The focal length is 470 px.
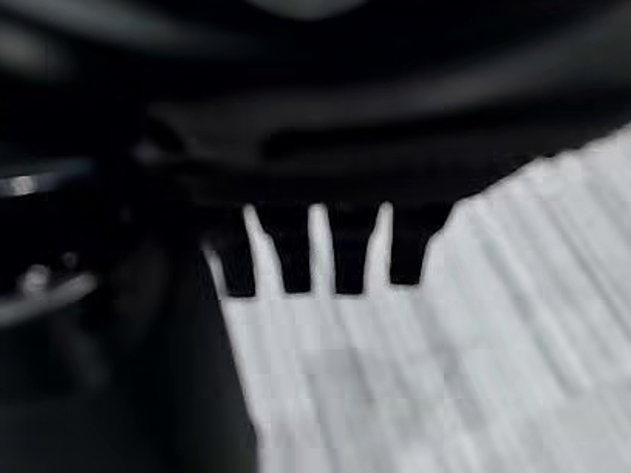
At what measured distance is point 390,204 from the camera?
76 millimetres

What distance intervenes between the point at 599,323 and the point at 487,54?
63.7 cm

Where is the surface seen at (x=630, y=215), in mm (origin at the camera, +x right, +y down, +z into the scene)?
(437, -29, 629)

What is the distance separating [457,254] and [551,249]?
12.8 cm

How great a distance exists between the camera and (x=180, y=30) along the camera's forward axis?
0.162ft

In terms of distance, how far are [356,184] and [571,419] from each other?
1.938 feet

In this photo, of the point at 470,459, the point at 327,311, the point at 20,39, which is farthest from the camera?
the point at 327,311

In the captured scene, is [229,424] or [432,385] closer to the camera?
[229,424]

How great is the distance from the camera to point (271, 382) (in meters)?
0.657

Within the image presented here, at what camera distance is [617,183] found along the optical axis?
2.157 ft

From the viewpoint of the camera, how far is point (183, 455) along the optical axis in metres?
0.072

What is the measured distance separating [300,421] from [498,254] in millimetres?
365

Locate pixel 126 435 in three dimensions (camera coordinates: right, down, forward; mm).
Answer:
(-27, 28, 65)

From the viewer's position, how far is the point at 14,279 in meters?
0.063

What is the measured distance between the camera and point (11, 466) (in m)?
0.064

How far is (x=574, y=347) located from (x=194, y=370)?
24.10 inches

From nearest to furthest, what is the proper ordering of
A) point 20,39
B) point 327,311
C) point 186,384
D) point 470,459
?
point 20,39 < point 186,384 < point 470,459 < point 327,311

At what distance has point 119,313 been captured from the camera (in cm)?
6.1

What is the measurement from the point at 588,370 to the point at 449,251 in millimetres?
240

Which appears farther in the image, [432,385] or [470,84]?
[432,385]

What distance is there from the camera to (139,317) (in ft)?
0.209

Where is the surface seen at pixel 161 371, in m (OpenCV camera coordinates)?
(-0.022, 0.020, 0.068)

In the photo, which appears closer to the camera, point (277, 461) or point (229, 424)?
point (229, 424)
